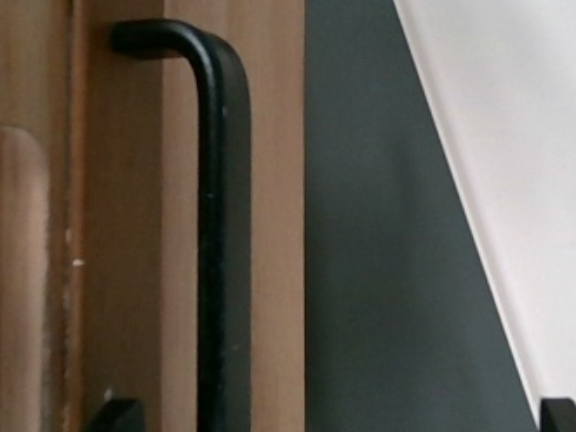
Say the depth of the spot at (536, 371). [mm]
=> About 360 mm.
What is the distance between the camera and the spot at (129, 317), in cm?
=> Roughly 16 cm.
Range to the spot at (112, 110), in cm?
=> Its depth is about 15 cm.
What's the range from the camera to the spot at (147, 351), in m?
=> I'd say 0.16 m.
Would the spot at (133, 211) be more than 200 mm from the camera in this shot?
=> no
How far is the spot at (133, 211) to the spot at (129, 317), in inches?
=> It's about 1 in.
